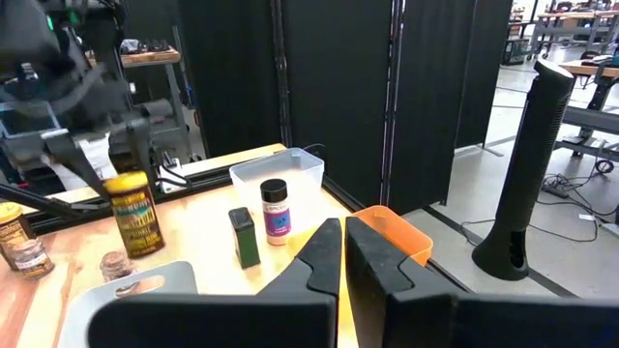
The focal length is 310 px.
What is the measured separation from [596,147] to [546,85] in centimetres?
167.0

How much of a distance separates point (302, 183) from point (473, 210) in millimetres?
1772

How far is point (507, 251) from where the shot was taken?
58.85 inches

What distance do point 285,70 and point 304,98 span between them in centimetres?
15.3

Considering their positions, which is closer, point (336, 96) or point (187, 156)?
point (336, 96)

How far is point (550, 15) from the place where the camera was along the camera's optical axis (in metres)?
4.706

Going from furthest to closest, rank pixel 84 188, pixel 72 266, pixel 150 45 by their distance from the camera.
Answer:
1. pixel 150 45
2. pixel 84 188
3. pixel 72 266

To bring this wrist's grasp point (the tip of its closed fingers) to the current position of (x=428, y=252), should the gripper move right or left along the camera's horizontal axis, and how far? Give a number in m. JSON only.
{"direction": "right", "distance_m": 0.153}

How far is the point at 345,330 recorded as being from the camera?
0.401m

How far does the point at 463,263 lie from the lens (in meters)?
1.637

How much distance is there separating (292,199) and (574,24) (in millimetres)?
6130

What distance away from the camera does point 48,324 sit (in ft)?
1.394

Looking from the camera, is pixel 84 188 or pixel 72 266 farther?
pixel 84 188

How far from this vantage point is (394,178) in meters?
1.844

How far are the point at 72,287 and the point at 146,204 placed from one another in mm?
227

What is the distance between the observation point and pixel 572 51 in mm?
4759

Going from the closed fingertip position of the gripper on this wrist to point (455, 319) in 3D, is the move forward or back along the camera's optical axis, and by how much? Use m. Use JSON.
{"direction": "back", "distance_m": 0.072}

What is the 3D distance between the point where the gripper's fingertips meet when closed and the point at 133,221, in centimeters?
36.8

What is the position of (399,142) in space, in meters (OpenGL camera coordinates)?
(0.499, 0.183, -1.754)

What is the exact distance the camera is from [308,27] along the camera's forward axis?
131.7 cm

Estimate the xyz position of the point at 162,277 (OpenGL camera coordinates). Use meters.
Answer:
(-0.211, -0.146, -0.442)

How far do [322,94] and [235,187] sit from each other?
0.902 m

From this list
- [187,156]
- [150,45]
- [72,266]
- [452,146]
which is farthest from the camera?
[187,156]

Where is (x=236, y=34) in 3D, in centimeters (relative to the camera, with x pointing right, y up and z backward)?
(-32.8, 62.2, -137.3)

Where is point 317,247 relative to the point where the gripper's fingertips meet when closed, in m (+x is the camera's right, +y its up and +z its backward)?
(-0.009, 0.000, 0.030)

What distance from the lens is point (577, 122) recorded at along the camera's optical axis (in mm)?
2199

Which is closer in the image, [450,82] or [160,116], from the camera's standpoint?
[160,116]
